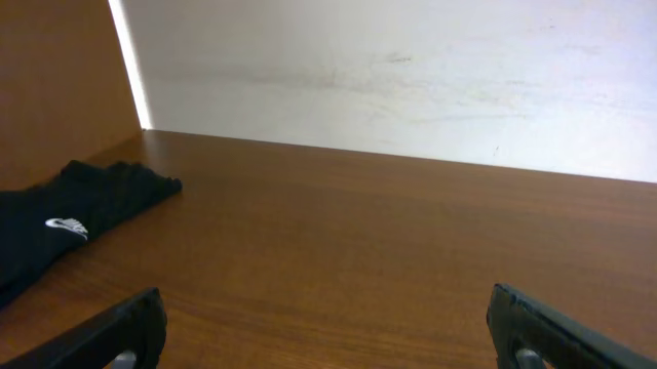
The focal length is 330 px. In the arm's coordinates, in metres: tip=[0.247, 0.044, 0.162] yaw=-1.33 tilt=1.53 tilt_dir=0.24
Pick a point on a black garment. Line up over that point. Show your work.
Black garment: pixel (58, 214)
Spot straight below the gripper: below the picture
Gap right in the picture ≈ -0.311 m
Gap up in the picture ≈ 0.249 m
Picture right, in the arm's axes = (cos(yaw), sin(yaw)) = (cos(-1.33), sin(-1.33)) = (0.238, -0.971)
Picture up, in the arm's axes = (-sin(yaw), cos(yaw)) = (0.971, 0.238)
Move = gap right · picture right + gap up · picture up = -0.311 · (0.238, -0.971) + 0.249 · (0.971, 0.238) = (0.168, 0.361) m
Goal = tip + move = (0.247, 0.044) + (0.168, 0.361) = (0.415, 0.405) m
Length of the move = √(0.168² + 0.361²) = 0.398 m
Lined up before moving (within 0.02 m)? 0.398 ≥ 0.02, so no
